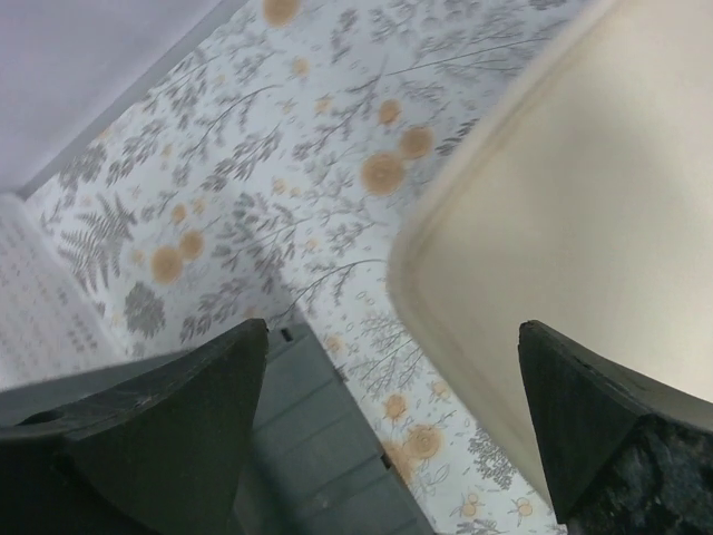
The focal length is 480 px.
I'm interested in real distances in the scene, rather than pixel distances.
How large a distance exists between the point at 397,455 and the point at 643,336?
29.4 centimetres

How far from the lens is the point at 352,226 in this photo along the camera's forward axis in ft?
1.466

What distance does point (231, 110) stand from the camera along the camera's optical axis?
0.503 meters

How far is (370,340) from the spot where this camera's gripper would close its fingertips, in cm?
29.5

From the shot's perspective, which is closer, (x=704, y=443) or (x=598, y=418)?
(x=704, y=443)

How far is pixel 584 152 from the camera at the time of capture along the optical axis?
193 millimetres

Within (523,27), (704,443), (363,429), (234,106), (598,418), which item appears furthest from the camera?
(234,106)

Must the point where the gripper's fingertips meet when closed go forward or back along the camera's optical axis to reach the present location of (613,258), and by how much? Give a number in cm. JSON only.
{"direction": "forward", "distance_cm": 3.9}

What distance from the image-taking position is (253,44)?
49.2cm

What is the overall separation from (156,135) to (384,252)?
0.973 feet

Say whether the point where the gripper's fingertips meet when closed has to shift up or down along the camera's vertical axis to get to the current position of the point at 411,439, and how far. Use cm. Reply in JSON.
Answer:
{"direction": "down", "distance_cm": 13.3}

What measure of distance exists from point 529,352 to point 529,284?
7.4 centimetres

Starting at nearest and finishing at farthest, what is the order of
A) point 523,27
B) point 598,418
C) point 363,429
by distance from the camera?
point 598,418
point 523,27
point 363,429

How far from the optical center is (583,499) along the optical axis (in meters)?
0.095

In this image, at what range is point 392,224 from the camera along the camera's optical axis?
0.431 meters

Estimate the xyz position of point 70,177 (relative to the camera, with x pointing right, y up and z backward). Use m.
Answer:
(-0.337, 0.106, -0.596)

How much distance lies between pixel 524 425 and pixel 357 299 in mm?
257

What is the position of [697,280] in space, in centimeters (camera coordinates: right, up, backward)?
(13.2, -0.5, -17.5)

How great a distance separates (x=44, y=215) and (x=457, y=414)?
1.786 ft

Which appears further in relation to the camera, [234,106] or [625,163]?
[234,106]

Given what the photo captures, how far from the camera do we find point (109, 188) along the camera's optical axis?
1.872 ft

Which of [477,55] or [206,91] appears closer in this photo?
[477,55]

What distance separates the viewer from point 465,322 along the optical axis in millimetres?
213

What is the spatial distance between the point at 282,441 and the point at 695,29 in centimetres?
43.2

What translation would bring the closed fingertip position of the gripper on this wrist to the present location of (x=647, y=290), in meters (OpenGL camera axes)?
(0.105, 0.011, -0.034)

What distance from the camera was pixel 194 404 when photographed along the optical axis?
0.100m

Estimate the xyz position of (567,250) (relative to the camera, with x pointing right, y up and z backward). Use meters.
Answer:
(0.089, 0.007, -0.196)
